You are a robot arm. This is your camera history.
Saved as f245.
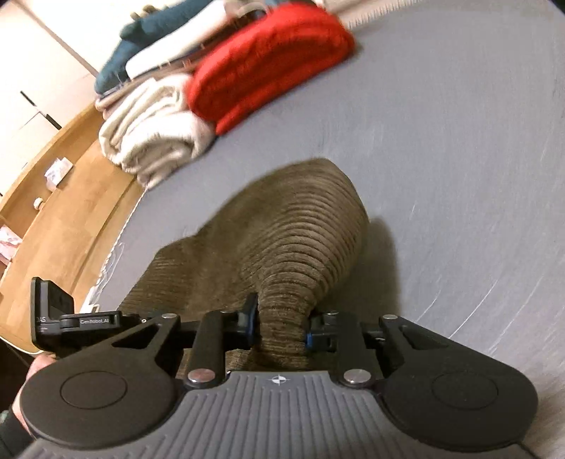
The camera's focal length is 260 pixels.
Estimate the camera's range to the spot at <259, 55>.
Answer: I'd estimate 0.624 m.
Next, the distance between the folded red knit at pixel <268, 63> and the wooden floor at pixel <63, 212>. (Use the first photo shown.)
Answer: Around 0.996 m, point to point.
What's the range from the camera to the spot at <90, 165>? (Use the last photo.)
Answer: Around 0.970 m.
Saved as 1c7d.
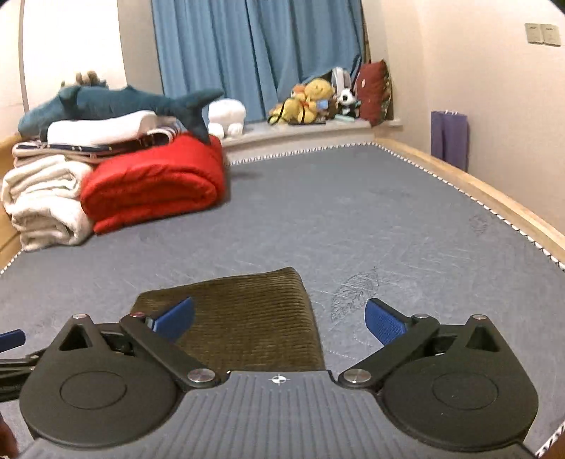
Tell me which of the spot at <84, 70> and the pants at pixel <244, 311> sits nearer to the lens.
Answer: The pants at pixel <244, 311> is closest.
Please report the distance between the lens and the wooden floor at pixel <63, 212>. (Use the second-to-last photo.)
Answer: About 0.844 m from the camera.
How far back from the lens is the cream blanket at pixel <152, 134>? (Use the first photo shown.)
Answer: It's about 0.883 m away.
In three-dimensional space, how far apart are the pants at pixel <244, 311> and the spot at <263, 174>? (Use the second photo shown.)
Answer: roughly 0.853 m
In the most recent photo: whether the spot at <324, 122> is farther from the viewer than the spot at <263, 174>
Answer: Yes.
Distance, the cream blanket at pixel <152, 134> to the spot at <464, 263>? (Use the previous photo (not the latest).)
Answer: Approximately 1.045 m.
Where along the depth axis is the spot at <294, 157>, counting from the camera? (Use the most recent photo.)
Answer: Depth: 1.312 m.
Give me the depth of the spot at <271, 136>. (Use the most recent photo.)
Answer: Roughly 1.317 m.
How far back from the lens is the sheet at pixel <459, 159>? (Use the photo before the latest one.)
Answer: The sheet at pixel <459, 159> sits about 0.246 m away.
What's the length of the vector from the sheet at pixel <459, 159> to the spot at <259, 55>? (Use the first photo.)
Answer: They're about 0.630 m apart.
